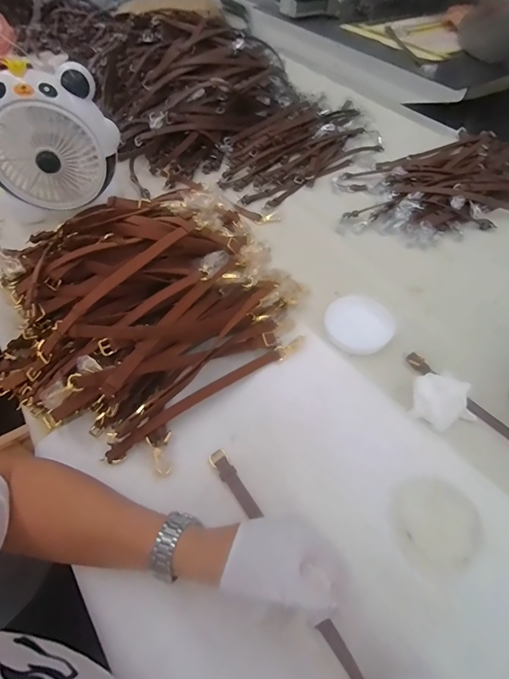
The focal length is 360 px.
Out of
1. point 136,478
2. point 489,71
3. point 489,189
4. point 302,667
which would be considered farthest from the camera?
point 489,71

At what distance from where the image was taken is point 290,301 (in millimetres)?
623

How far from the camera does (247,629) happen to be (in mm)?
350

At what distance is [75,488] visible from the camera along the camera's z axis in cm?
38.8

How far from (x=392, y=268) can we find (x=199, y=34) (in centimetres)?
78.3

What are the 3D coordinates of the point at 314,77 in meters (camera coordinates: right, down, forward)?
(0.195, -0.855, 1.156)

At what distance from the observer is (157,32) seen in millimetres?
887

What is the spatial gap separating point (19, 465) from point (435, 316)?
65.6 centimetres

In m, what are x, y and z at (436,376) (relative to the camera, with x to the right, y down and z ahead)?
(0.252, 0.051, 0.499)

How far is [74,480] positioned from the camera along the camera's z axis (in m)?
0.391

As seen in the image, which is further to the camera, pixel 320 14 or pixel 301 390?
pixel 320 14

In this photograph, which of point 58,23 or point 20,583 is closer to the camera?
point 20,583

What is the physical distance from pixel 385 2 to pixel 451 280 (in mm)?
1459

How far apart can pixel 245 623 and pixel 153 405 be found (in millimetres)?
258

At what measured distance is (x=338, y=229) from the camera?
2.594ft

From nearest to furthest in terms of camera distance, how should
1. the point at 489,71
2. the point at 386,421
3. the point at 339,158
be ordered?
the point at 386,421 < the point at 339,158 < the point at 489,71

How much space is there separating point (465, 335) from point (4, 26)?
174.6cm

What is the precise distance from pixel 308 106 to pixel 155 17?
46.4 centimetres

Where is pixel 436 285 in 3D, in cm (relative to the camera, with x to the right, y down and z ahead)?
(35.4, -10.7, 69.9)

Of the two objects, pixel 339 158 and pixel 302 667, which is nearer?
pixel 302 667

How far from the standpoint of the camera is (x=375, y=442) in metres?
0.483

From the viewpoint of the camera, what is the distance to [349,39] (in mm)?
1246

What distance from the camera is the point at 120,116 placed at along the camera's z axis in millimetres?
935
